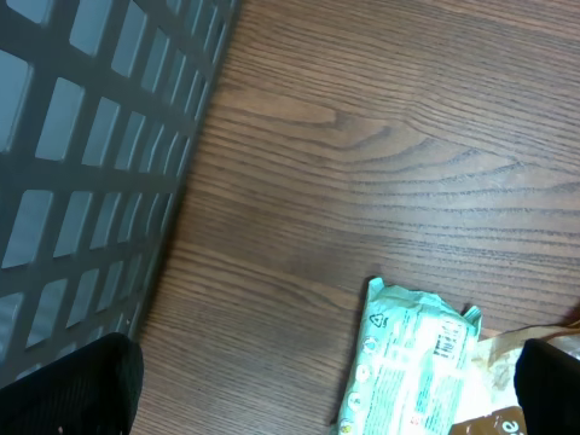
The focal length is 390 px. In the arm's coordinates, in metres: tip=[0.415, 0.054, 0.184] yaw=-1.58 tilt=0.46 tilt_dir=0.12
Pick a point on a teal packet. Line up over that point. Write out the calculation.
Teal packet: at (416, 342)
Spot straight below the gripper: (338, 265)
Offset right in the image: about 0.052 m
Offset up in the image: about -0.047 m
Image right, in the arm's axes = (cos(yaw), sin(yaw)) = (cos(-1.58), sin(-1.58)) = (-0.009, -1.000)
Image up, in the arm's axes = (-sin(yaw), cos(yaw)) = (1.000, -0.009)
Move = offset right * image right + offset up * image up = 0.052 * (-0.009, -1.000) + (-0.047) * (1.000, -0.009) = (-0.047, -0.052) m
Goal = tip + move = (0.415, 0.054) + (-0.047, -0.052) = (0.368, 0.002) m
Length of the move = sqrt((-0.047)^2 + (-0.052)^2) = 0.070 m
Lined up before moving (within 0.02 m)? 0.070 >= 0.02, so no
